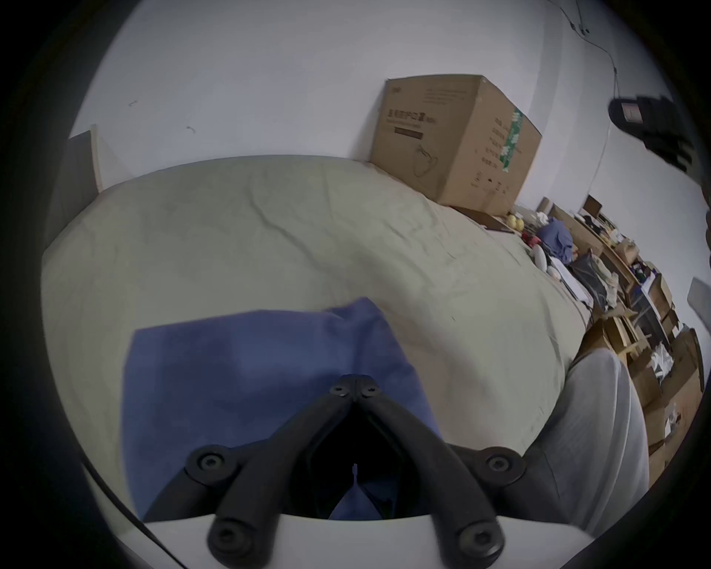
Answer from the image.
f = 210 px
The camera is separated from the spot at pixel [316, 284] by 0.249 m.
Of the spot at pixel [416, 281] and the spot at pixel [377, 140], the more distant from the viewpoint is the spot at pixel [377, 140].
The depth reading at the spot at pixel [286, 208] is 0.386 m.
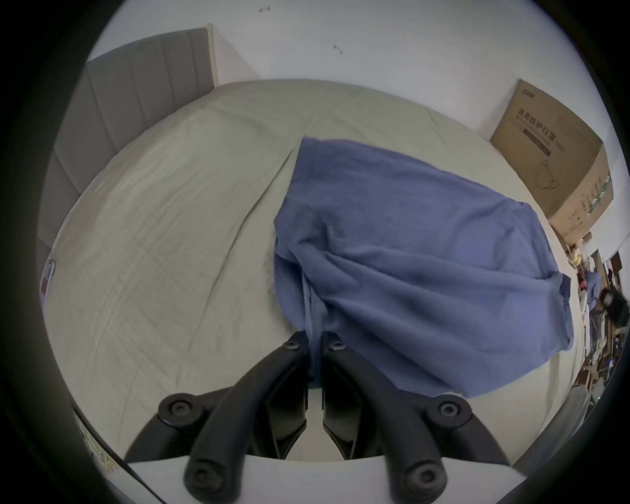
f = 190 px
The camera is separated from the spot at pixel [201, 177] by 0.198 m.
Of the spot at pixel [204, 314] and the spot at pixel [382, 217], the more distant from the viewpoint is the spot at pixel [382, 217].
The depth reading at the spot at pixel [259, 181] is 0.196 m.
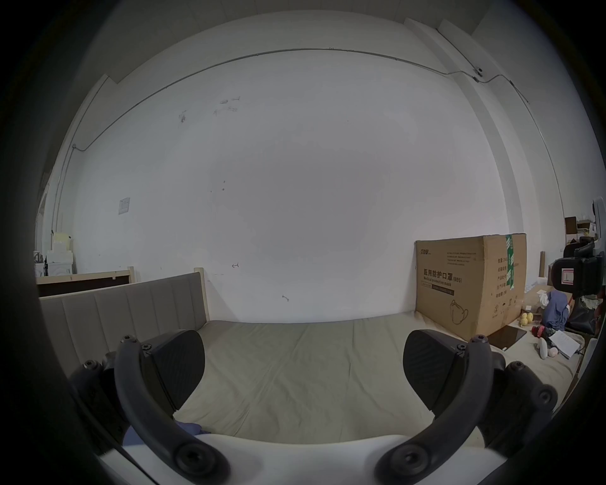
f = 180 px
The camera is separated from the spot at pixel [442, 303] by 0.785 m.
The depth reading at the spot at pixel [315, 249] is 1.135 m.
